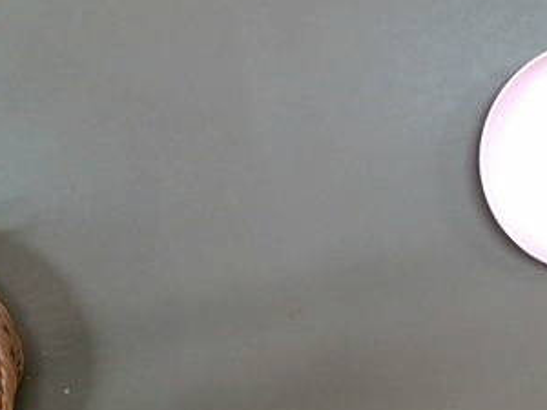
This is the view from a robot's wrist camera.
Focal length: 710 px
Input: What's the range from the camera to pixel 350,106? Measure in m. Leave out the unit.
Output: 0.615
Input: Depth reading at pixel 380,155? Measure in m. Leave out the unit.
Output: 0.613
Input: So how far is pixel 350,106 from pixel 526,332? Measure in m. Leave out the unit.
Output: 0.253
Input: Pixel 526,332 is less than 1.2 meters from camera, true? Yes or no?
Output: yes
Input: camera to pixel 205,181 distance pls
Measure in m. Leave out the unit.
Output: 0.646
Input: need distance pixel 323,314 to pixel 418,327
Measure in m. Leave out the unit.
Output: 0.086
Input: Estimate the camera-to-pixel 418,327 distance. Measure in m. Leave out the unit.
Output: 0.616
